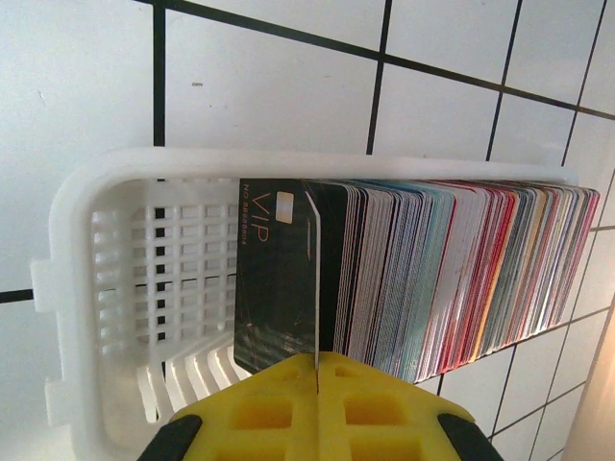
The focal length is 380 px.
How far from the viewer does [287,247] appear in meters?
0.129

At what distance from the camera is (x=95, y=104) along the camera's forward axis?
12.3cm

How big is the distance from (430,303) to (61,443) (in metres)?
0.154

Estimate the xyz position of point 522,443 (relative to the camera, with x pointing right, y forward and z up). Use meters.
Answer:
(0.232, 0.405, -0.225)

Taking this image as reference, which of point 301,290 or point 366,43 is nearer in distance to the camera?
point 301,290

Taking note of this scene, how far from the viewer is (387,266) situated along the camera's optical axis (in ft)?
0.437

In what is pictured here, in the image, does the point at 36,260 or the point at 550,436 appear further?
the point at 550,436

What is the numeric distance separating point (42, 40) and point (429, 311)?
6.37 inches

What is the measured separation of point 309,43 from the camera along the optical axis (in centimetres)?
15.7

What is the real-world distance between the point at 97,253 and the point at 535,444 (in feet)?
1.657

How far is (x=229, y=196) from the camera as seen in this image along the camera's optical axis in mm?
153

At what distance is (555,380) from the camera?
41.0cm

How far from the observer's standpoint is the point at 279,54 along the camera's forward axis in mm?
151

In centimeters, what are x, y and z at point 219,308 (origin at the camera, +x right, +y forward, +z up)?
(-3.8, 16.5, -3.2)

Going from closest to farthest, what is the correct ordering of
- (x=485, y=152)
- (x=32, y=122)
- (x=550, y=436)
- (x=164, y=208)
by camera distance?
(x=32, y=122), (x=164, y=208), (x=485, y=152), (x=550, y=436)

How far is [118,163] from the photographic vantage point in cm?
9.5

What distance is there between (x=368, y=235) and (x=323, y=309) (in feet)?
0.093
